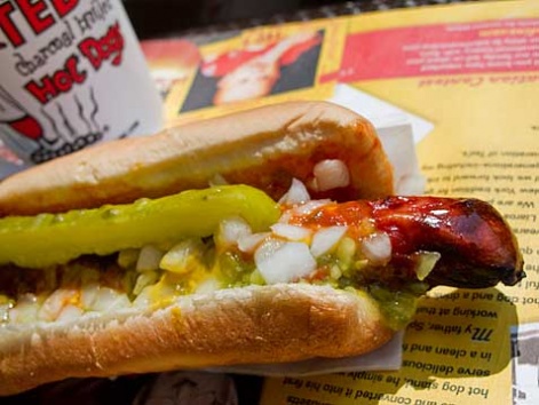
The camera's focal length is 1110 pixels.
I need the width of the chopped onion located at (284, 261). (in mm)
10 millimeters
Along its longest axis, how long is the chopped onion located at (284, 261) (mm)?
15 millimeters
